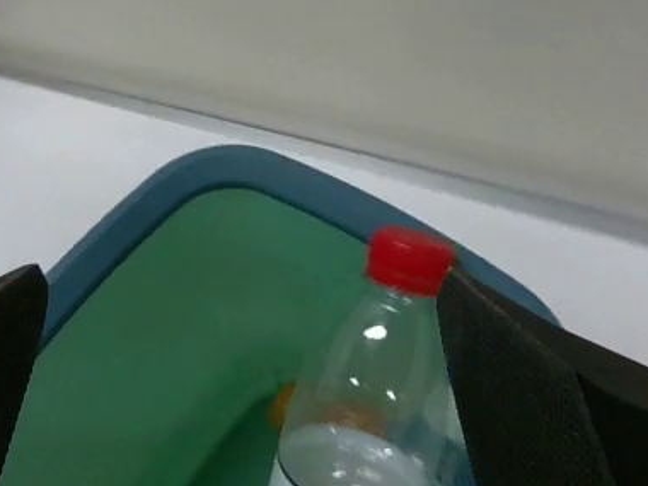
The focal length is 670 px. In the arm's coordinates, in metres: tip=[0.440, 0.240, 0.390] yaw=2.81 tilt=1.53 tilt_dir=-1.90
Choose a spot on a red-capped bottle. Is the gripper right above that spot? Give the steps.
Red-capped bottle: pixel (350, 483)
Where the gripper would land: (308, 465)
Gap right in the image ≈ 0.015 m
Gap up in the image ≈ -0.006 m
Image right, in the arm's axes = (cos(yaw), sin(yaw)) = (cos(2.81), sin(2.81)) = (-0.946, 0.326)
Image up, in the arm's axes = (-sin(yaw), cos(yaw)) = (-0.326, -0.946)
Move = gap right × image right + gap up × image up = 0.015 × (-0.946, 0.326) + (-0.006) × (-0.326, -0.946) = (-0.012, 0.011) m
Goal = tip + move = (0.440, 0.240) + (-0.012, 0.011) = (0.428, 0.251) m
Distance to move = √((-0.012)² + 0.011²) = 0.016 m
Lined up (within 0.02 m)? 0.016 < 0.02, so yes
